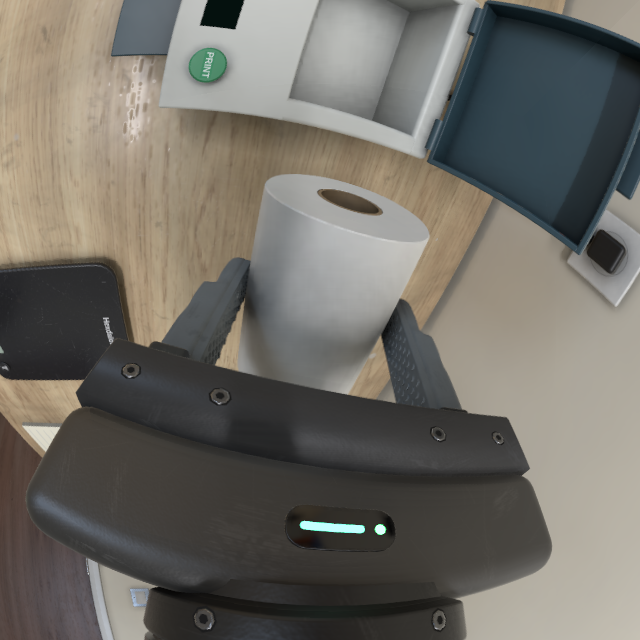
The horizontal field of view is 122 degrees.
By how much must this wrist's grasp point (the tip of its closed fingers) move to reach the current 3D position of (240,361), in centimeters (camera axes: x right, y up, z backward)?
(-4.3, -3.5, -0.7)

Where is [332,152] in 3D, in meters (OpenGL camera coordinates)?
(0.012, 0.155, -0.250)

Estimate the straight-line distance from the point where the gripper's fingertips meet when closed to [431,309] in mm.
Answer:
372

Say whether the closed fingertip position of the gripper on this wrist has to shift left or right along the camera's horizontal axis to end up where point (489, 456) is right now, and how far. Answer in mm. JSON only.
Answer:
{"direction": "right", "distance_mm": 43}

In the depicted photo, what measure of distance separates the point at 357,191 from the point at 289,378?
9.5 cm

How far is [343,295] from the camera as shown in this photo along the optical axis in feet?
0.35

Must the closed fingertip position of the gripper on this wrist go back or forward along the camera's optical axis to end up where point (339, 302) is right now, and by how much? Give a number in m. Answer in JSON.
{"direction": "back", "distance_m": 0.044}

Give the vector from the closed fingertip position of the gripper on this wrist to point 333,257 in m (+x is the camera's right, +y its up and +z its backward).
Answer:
(0.005, 0.008, 0.055)

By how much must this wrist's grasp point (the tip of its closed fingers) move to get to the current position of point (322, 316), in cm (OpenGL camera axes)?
(0.2, -1.1, 4.0)

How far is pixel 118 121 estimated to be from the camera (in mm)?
163

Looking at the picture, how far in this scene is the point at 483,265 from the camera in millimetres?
395

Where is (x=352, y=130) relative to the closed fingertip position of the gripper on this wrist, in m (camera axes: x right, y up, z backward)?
(0.022, 0.111, -0.017)

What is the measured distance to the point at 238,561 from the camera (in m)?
0.03

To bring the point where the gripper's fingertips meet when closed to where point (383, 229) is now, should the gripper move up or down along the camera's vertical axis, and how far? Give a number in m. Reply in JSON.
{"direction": "up", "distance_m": 0.019}

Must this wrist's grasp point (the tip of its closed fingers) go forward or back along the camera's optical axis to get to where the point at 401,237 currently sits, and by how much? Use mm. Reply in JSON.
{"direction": "back", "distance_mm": 52}

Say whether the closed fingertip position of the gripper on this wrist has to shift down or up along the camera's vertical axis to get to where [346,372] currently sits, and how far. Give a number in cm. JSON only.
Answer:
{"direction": "down", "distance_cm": 3.8}

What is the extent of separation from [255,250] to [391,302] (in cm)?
6.0

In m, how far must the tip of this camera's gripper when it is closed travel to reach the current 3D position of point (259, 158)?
0.16

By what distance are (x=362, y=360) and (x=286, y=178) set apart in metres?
0.09

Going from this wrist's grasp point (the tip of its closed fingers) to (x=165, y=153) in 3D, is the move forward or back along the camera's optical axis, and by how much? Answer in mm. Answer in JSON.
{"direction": "forward", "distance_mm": 47}
